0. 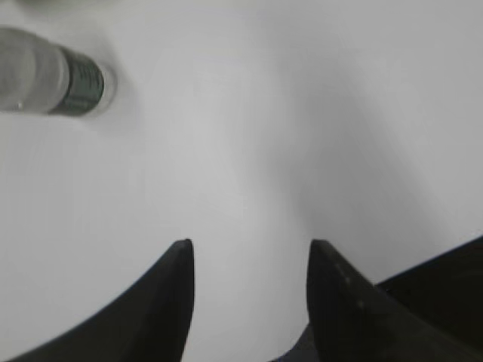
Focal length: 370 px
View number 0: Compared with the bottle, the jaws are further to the right in the image.
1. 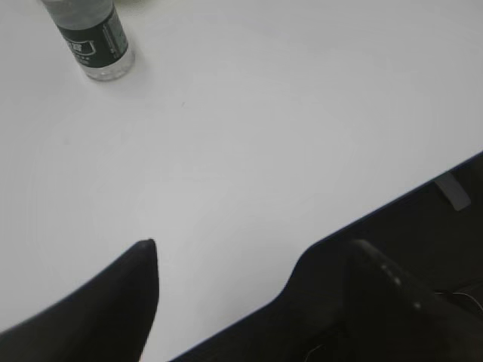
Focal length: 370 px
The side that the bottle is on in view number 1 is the left.
